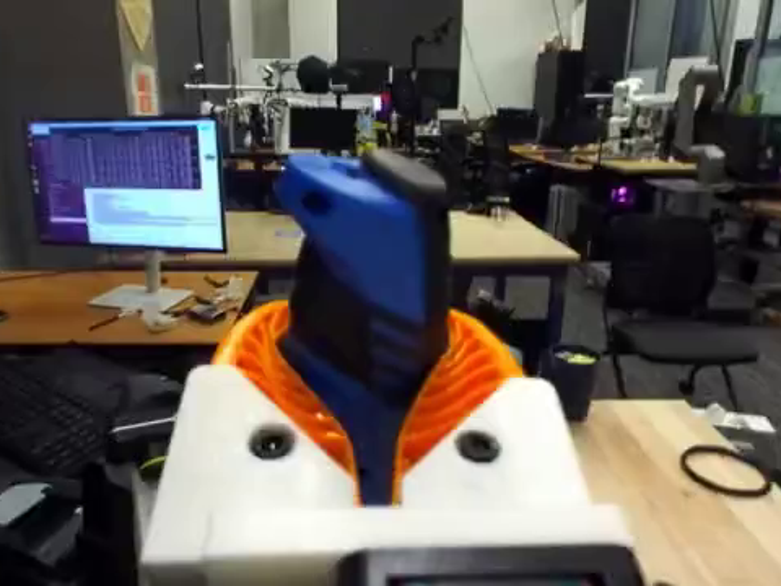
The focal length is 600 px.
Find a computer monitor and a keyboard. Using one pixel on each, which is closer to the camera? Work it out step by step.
Computer monitor: at (127, 184), depth ≈ 167.3 cm
Keyboard: at (0, 399), depth ≈ 96.0 cm
Comparison: 96.0 < 167.3
Closer: keyboard
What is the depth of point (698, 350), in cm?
229.6
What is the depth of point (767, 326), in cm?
370.8
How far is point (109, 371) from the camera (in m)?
1.06
